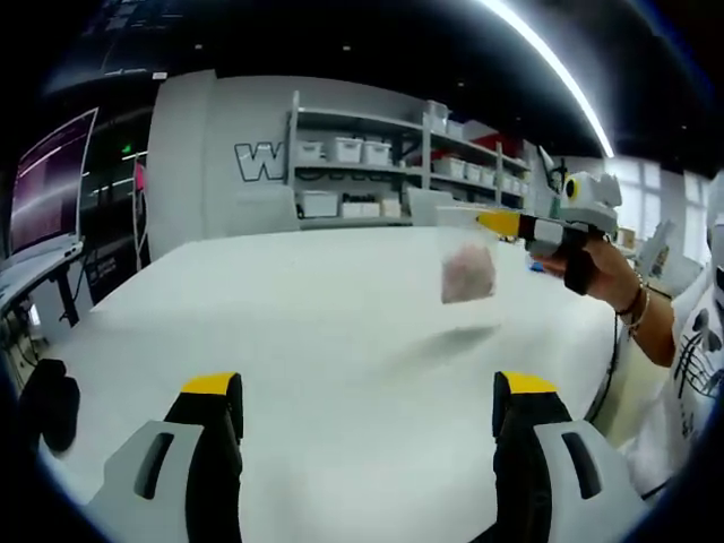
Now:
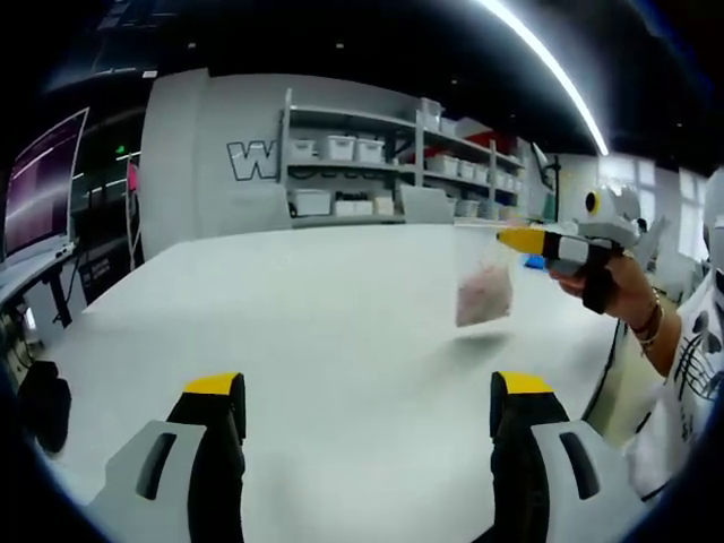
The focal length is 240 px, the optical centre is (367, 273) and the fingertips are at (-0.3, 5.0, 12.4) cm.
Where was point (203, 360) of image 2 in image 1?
[207, 359]
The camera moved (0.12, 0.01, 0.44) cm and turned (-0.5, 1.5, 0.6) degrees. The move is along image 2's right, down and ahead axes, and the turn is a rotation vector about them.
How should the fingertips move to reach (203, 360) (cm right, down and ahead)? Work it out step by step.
Match in image 1: (207, 359)
Lens distortion: too large to triangulate
Depth ≈ 20.3 cm
Right of the camera ≈ -17.8 cm
Down from the camera ≈ 9.4 cm
Offset = (right, down, depth) - fingertips = (-17.8, 9.4, 20.3) - (-0.3, 5.0, 12.4) = (-17.5, 4.4, 7.9) cm
Would the fingertips close on that exact spot? no
